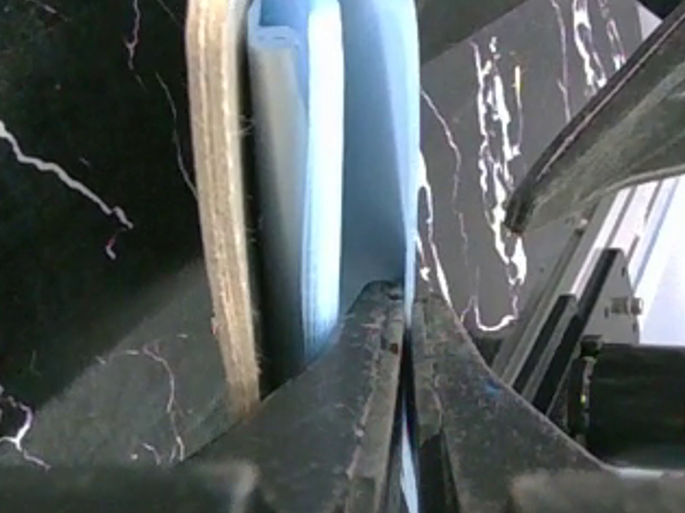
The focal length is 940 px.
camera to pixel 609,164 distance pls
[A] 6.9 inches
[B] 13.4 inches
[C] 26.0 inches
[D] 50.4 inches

[A]

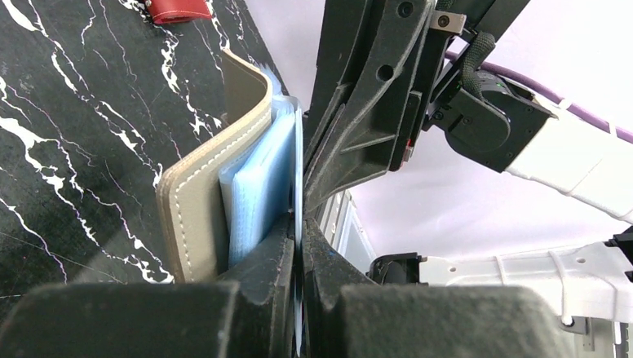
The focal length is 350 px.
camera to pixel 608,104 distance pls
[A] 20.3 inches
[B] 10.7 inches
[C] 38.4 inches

[A]

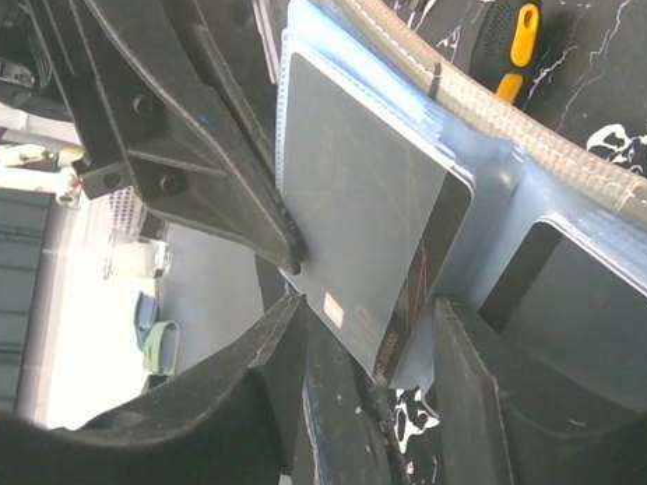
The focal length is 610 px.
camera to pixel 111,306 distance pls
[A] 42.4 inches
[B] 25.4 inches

[A]

